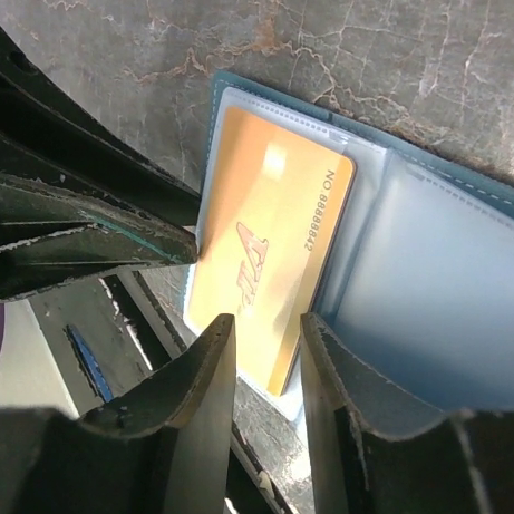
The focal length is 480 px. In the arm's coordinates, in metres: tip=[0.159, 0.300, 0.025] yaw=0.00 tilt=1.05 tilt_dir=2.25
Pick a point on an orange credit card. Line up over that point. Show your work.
Orange credit card: at (282, 178)
Spot straight below the gripper: (286, 318)
Error right in the image ~ -0.001 m
Error up in the image ~ 0.044 m
Image right, in the arm's axes = (cos(yaw), sin(yaw)) = (cos(0.00), sin(0.00)) = (1.000, 0.000)
Image up, in the arm's axes = (-sin(yaw), cos(yaw)) = (0.000, 1.000)
Move = error right * image right + error up * image up = -0.001 * (1.000, 0.000) + 0.044 * (0.000, 1.000) = (-0.001, 0.044) m
New position = tip + move = (0.159, 0.300) + (-0.001, 0.044) = (0.158, 0.344) m
Length of the move = sqrt((-0.001)**2 + 0.044**2) = 0.044 m
Lined up already (within 0.02 m)? 0.044 >= 0.02, so no
